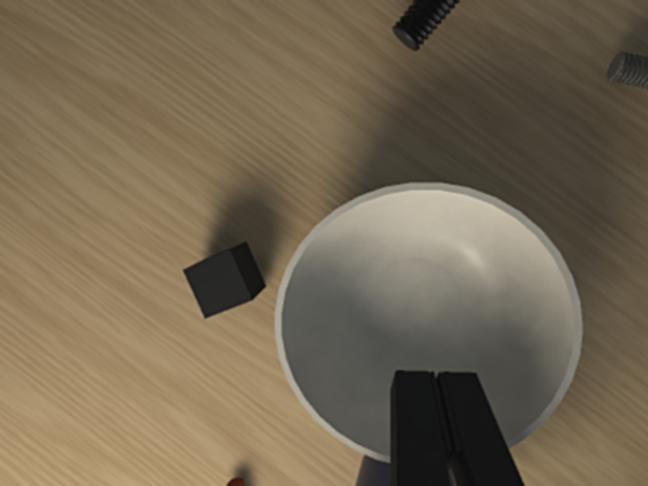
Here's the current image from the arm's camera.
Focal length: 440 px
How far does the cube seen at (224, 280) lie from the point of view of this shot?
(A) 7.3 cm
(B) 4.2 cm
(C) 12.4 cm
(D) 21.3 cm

D

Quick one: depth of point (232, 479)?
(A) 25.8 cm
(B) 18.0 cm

A

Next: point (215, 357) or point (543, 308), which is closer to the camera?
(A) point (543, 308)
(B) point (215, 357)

A

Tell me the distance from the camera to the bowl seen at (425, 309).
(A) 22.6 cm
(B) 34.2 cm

A

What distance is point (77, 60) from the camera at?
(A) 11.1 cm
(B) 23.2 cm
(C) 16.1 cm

B

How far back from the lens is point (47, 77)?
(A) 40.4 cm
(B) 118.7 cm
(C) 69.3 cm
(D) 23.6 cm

D

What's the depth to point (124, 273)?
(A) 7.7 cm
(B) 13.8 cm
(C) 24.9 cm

C

